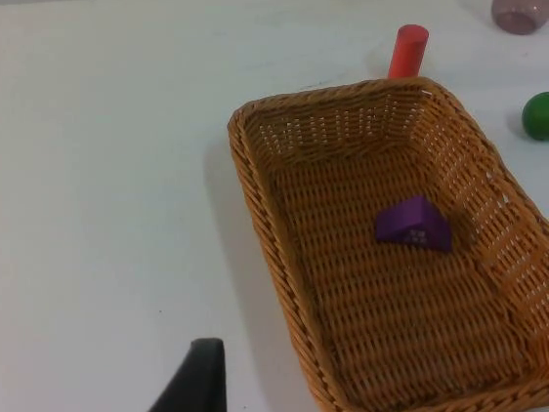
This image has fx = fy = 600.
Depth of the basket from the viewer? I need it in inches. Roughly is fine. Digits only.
19
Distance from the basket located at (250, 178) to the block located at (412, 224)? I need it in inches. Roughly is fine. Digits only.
5
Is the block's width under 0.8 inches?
Nope
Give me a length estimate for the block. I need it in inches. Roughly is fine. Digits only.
2
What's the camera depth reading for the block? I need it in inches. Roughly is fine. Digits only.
19
